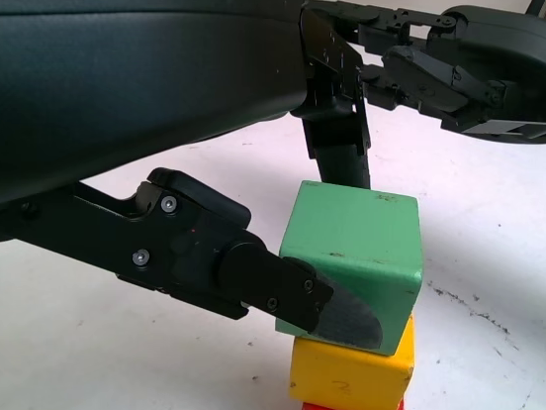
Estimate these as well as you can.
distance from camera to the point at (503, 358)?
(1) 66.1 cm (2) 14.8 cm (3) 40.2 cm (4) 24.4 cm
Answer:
4
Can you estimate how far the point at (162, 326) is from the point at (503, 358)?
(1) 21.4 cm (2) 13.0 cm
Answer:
1
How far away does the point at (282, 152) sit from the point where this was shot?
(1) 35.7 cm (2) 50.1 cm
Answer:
1
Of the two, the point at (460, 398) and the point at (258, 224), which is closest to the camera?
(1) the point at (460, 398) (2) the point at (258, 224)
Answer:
1
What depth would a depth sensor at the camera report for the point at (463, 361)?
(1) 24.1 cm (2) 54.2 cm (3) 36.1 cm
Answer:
1
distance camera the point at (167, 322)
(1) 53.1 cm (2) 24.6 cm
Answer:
2
